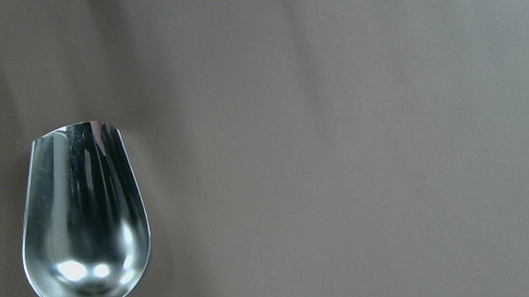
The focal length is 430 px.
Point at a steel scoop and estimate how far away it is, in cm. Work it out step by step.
Location: (82, 220)
Edges: (22, 253), (150, 253)
Apparent size = 150 - 22 = 128 px
Actual size ≈ 9.7 cm
Distance = focal length * actual size / apparent size = 430 * 9.7 / 128 = 32.6 cm
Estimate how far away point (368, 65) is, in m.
0.360
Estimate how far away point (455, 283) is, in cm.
36.7
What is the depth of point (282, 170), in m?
0.363
